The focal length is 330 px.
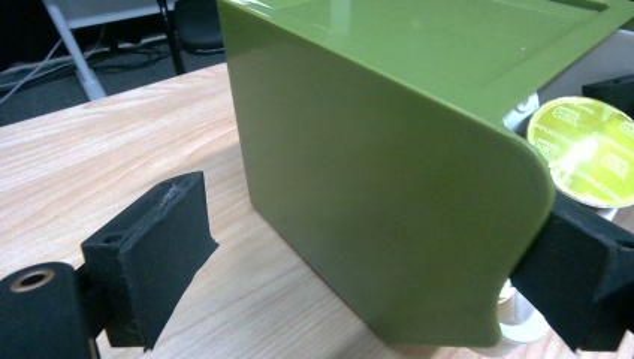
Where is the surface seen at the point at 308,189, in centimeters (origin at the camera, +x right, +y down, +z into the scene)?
(-0.4, 0.4, 14.4)

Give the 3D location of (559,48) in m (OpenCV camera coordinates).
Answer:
(0.075, -0.041, 0.100)

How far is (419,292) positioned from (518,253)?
4.8 cm

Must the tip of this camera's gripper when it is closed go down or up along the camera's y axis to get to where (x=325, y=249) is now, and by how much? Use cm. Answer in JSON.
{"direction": "down", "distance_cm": 2.6}

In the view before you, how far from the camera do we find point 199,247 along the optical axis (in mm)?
88

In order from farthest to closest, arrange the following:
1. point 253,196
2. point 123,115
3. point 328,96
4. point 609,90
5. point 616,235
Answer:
point 123,115, point 253,196, point 609,90, point 328,96, point 616,235

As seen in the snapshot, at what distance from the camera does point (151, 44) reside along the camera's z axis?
1.77 m

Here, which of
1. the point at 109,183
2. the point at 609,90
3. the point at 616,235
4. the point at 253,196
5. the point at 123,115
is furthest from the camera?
the point at 123,115

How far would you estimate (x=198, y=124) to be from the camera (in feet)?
0.93

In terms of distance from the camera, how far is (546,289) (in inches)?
2.84

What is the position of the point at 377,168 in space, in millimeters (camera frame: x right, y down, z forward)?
(19, -4, 102)

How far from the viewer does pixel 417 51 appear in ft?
0.34

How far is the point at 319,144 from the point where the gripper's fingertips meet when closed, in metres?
0.02

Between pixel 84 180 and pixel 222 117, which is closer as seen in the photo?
pixel 84 180

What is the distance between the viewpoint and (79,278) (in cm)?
6.0

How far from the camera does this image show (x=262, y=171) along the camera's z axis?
0.574ft

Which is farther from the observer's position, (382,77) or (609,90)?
(609,90)

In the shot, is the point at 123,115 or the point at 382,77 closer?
the point at 382,77

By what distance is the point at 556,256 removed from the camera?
0.07 metres

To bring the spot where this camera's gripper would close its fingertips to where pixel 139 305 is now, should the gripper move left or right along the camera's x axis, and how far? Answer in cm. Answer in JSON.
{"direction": "left", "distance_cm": 4.4}

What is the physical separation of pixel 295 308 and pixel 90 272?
0.408 ft

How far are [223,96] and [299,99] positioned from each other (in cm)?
22.3

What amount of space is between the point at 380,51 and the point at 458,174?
48 mm

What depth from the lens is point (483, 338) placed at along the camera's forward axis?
100mm

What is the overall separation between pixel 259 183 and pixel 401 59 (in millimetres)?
111

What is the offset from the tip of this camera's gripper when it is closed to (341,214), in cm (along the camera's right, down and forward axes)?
(0.0, 0.7, 1.8)
